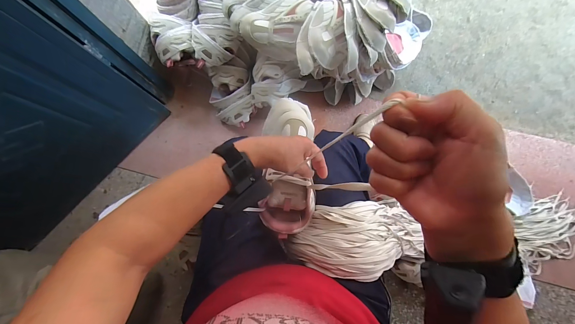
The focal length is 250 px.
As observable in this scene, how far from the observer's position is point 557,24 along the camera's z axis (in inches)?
48.50

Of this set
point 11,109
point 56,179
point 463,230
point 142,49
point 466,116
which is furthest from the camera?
point 142,49

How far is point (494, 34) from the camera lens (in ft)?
3.85

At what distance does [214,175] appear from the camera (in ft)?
0.93

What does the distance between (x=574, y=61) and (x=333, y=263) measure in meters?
1.64

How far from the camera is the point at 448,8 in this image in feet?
4.00

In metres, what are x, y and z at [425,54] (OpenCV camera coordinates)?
(0.608, -0.475, 1.107)

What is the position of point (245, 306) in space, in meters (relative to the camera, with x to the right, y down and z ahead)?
(-0.047, 0.161, 0.279)

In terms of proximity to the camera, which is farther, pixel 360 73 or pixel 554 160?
pixel 554 160

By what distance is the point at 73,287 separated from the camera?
7.44 inches

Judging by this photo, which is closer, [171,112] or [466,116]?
[466,116]

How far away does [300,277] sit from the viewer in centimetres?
38.0

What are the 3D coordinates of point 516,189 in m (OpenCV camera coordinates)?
(0.818, 0.098, 0.895)

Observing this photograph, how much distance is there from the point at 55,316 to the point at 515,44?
172.2 cm

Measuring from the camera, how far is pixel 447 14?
47.46 inches

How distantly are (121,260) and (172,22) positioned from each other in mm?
881

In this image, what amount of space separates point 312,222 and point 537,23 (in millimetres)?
1616

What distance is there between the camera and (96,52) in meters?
0.68

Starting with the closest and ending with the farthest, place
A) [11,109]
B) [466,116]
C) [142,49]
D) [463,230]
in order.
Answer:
[466,116] → [463,230] → [11,109] → [142,49]

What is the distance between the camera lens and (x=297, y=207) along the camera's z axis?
453 millimetres

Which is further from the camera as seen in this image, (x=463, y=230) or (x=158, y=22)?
(x=158, y=22)

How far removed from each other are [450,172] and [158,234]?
0.833 feet

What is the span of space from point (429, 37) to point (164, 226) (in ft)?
4.40
